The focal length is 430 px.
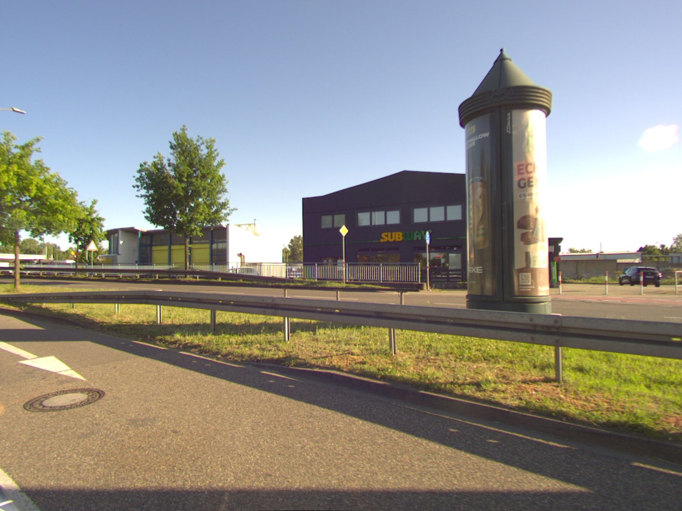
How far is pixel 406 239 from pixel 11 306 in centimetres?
2480

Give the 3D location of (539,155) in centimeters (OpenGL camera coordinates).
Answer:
(371, 183, -830)

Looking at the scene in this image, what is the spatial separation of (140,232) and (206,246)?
9224 mm

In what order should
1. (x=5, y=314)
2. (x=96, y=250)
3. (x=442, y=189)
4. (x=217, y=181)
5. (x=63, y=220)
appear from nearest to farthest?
(x=5, y=314) → (x=63, y=220) → (x=217, y=181) → (x=442, y=189) → (x=96, y=250)

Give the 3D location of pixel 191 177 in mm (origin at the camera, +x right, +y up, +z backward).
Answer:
(-10018, 5060, -27766)

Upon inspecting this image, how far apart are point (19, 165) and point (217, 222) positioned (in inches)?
463

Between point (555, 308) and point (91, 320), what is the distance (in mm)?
9558

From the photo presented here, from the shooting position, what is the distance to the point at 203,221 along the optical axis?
91.4 feet

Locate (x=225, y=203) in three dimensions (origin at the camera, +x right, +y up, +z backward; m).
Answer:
(-7.79, 3.42, -28.13)

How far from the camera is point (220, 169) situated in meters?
28.5

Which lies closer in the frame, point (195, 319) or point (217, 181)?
point (195, 319)

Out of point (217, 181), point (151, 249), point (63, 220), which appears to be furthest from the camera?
point (151, 249)

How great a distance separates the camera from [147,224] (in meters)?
27.8

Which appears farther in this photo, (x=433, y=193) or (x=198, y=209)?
(x=433, y=193)

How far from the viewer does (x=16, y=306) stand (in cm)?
1263

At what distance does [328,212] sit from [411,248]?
296 inches

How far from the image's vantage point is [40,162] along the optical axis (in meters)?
18.8

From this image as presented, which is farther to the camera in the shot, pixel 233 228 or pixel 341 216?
pixel 233 228

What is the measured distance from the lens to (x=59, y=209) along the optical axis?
60.6ft

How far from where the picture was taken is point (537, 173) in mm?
8180

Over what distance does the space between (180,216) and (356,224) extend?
1363 cm

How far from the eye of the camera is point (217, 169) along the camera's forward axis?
28324mm

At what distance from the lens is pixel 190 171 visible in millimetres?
27345
